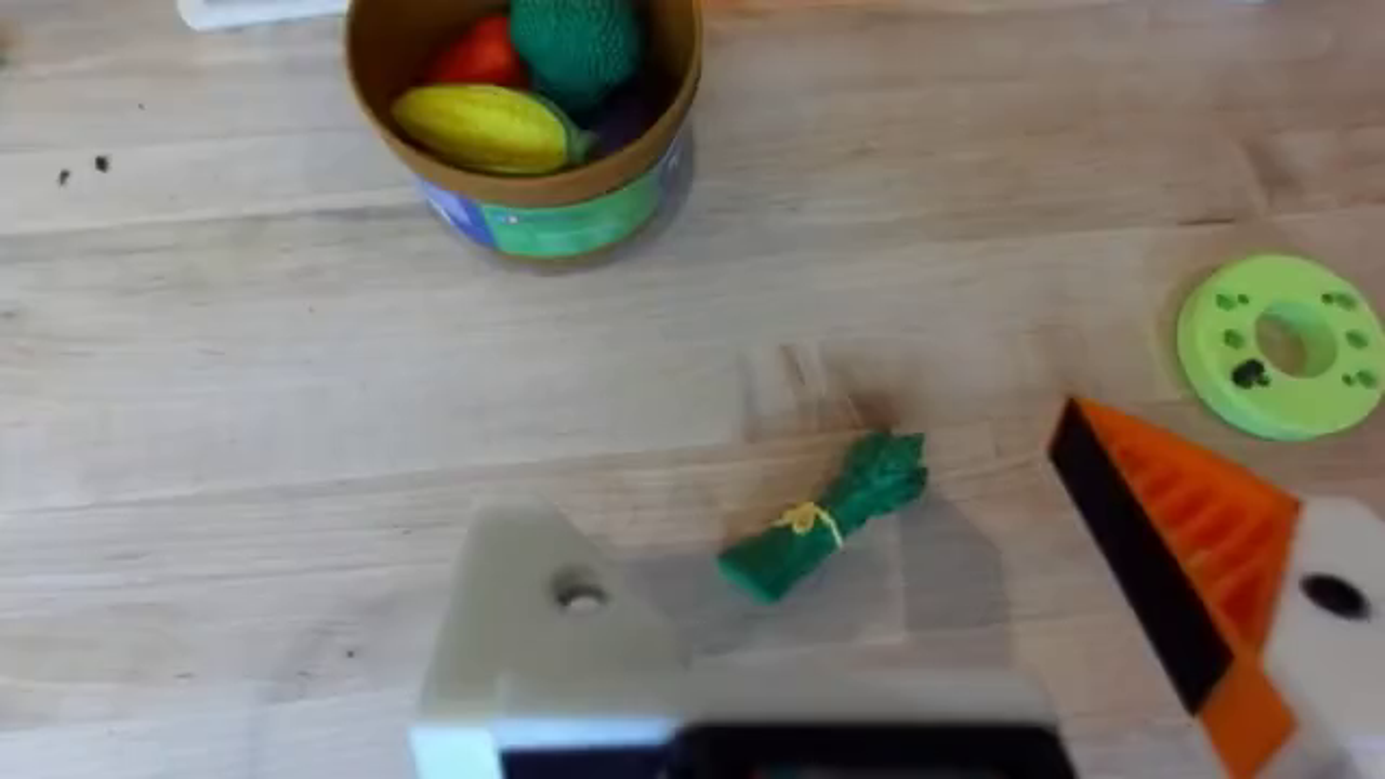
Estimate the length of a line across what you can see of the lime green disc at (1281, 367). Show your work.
Real size ≈ 8.8 cm
Opposite edges: (1281, 256), (1281, 440)
Size in pixels = 440 - 256 = 184 px
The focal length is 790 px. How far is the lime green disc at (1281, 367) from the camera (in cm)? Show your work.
Distance from the camera = focal length * real size / size in pixels = 790 * 8.8 / 184 = 37.8 cm
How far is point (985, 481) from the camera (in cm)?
36.0
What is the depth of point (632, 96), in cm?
33.9
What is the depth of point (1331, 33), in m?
0.43
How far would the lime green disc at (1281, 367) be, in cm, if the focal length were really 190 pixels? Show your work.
Distance from the camera = focal length * real size / size in pixels = 190 * 8.8 / 184 = 9.1 cm
